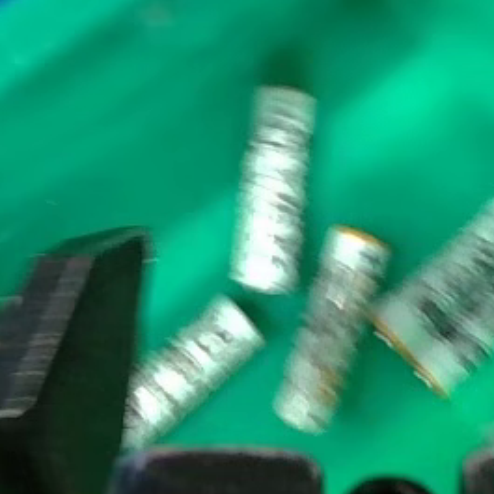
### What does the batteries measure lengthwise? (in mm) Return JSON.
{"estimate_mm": 48}

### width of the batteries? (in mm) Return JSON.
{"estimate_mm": 14}

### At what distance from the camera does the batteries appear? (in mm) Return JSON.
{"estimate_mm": 169}

